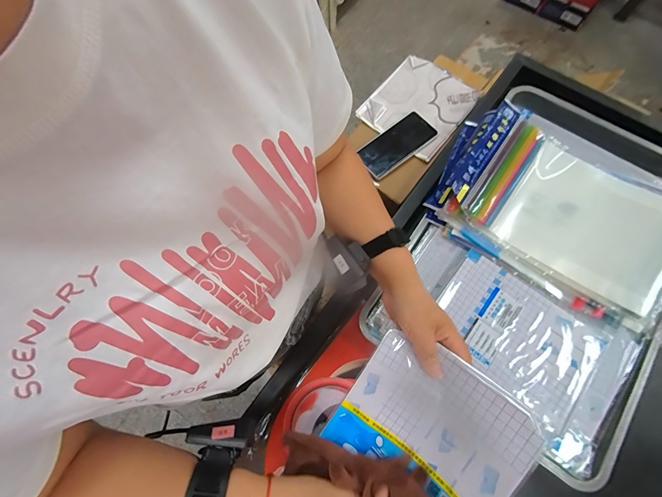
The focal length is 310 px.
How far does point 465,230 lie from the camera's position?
20.21 inches

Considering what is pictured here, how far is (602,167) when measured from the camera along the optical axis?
20.37 inches

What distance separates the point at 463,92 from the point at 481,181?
0.244 metres

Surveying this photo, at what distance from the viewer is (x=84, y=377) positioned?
0.170 meters

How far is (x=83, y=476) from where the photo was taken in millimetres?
267

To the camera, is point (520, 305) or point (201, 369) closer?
point (201, 369)

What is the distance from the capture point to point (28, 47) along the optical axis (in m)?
0.113

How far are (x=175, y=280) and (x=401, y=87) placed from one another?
61.6 cm

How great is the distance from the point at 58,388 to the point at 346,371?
1.328ft

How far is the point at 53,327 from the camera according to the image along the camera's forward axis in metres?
0.155

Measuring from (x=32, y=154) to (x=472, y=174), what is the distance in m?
0.523

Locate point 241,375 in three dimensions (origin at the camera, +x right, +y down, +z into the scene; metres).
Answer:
(-0.081, 0.114, 0.278)

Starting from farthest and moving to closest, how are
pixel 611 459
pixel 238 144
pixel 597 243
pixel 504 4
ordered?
pixel 504 4 > pixel 597 243 > pixel 611 459 > pixel 238 144

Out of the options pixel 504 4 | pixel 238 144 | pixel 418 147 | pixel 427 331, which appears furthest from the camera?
pixel 504 4

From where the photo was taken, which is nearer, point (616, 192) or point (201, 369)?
point (201, 369)

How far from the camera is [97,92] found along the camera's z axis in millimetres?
137

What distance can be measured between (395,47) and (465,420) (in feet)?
6.040

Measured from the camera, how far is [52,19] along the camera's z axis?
118 millimetres

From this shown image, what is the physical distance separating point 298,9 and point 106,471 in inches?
16.02

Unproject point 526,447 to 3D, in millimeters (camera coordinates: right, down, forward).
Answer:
(189, 193, 299)

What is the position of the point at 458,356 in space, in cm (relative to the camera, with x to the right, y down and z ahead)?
(14.5, 12.2, 35.0)

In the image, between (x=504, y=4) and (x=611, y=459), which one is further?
(x=504, y=4)

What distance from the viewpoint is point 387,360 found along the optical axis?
0.368 meters
